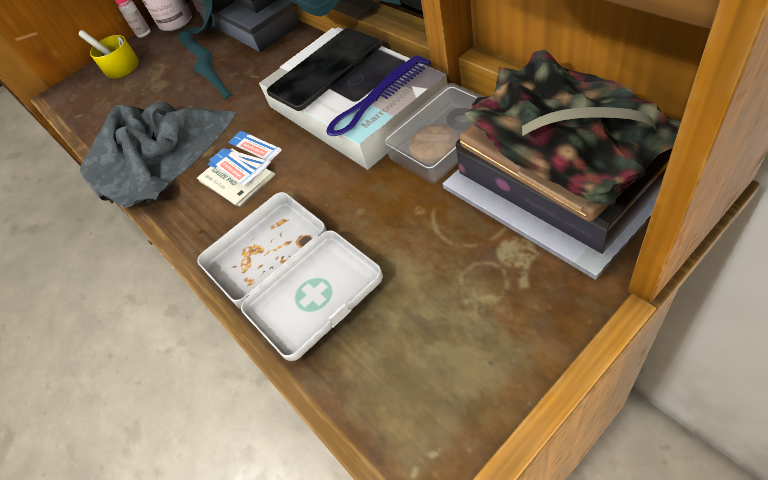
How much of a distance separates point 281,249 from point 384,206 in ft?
0.438

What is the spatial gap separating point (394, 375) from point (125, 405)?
1.206 meters

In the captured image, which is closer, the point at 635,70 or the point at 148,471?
the point at 635,70

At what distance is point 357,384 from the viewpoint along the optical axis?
500 millimetres

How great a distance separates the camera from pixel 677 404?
1061mm

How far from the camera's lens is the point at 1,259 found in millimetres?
1877

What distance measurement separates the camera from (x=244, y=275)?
0.607 meters

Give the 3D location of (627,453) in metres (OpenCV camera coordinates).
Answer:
(0.514, 0.450, 1.095)

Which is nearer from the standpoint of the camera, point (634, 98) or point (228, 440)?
point (634, 98)

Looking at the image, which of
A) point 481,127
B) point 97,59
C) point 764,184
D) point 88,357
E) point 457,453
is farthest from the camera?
point 88,357

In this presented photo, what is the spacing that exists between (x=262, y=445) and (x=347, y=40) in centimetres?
97.5

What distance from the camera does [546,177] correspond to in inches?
18.94

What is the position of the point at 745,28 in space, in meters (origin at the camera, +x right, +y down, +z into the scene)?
(0.186, -0.109, 0.266)

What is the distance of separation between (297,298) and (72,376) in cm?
129.2

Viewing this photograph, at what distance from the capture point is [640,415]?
3.715ft

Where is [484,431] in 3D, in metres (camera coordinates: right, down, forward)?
(0.087, 0.166, 0.450)

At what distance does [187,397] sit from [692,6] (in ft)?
4.642

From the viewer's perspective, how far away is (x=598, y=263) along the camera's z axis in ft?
1.682

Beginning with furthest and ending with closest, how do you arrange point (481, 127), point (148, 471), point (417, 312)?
point (148, 471) > point (417, 312) > point (481, 127)

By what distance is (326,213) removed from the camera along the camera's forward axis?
0.640 meters

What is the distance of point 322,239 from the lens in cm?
59.5

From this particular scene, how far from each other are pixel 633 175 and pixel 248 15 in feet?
2.340

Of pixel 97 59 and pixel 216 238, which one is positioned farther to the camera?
pixel 97 59
